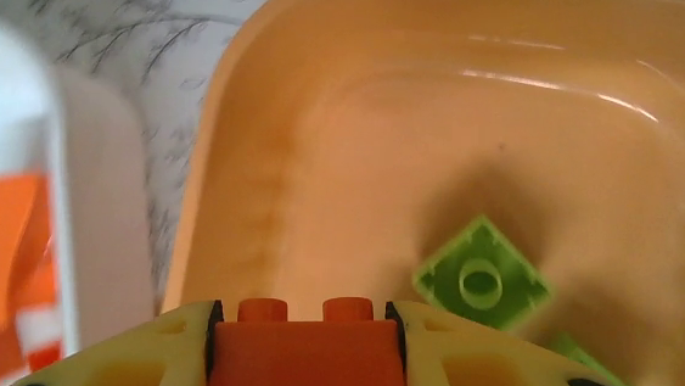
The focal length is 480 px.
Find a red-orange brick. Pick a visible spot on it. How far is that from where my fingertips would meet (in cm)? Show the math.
Where the fingertips would meet: pixel (305, 326), depth ≈ 9.3 cm
Red-orange brick: pixel (308, 378), depth ≈ 6.7 cm
Ahead = object depth - fingertip depth = 6.7 - 9.3 = -2.6 cm
Right of the fingertips ≈ 0.0 cm
Down from the fingertips ≈ -0.3 cm
Distance = sqrt(ahead^2 + right^2 + down^2) = sqrt((-2.6)^2 + 0.0^2 + (-0.3)^2) = 2.6 cm
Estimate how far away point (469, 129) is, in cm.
17.5
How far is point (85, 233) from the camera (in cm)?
16.2
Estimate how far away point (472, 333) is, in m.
0.075
